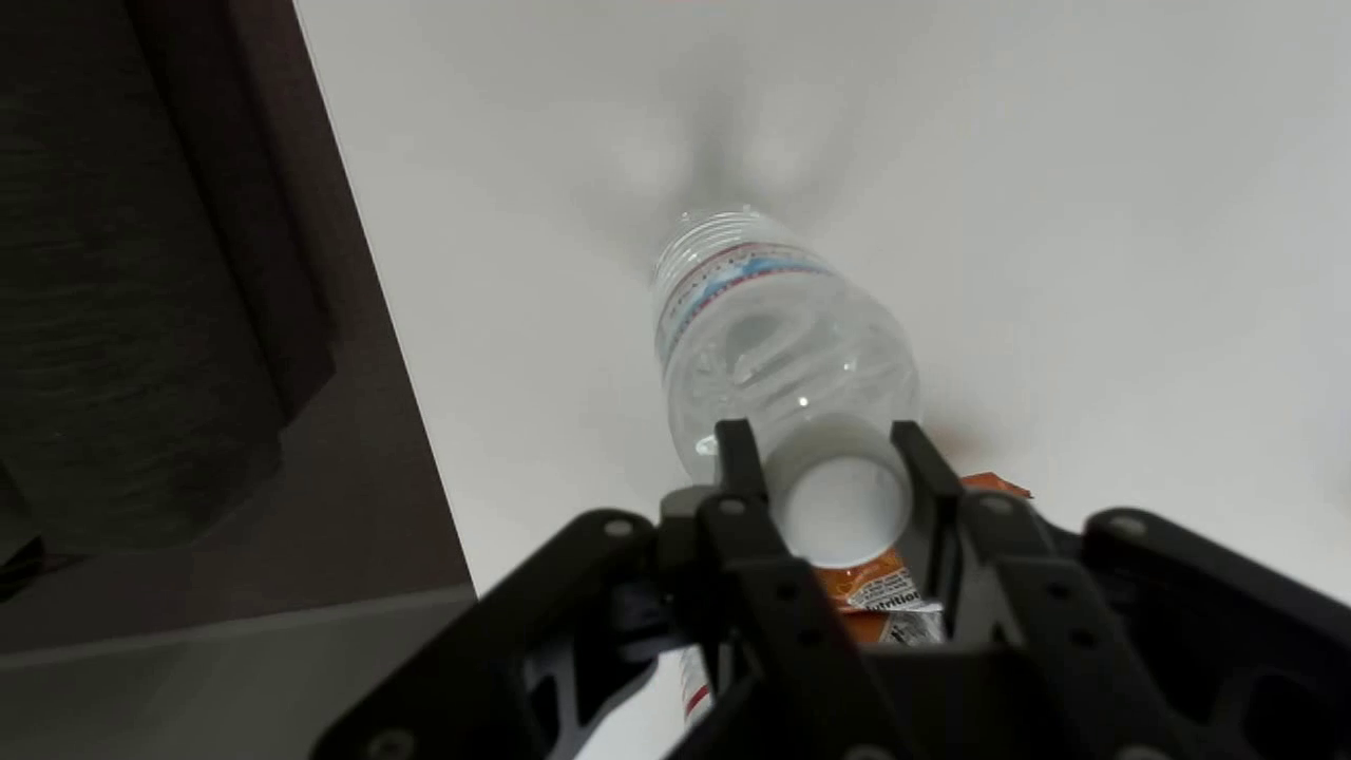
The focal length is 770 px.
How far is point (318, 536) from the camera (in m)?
1.321
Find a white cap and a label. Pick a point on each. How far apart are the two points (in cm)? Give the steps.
White cap: pixel (837, 478), depth ≈ 14.1 cm
Label: pixel (747, 262), depth ≈ 19.7 cm
Offset in the image plane ≈ 5.0 cm
Depth offset = 19.7 - 14.1 = 5.6 cm
Distance = sqrt(offset in the image plane^2 + depth offset^2) = sqrt(5.0^2 + 5.6^2) = 7.5 cm
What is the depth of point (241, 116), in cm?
85.4
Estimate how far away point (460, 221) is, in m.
0.322
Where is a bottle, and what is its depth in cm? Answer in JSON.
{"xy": [781, 344], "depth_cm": 17.2}
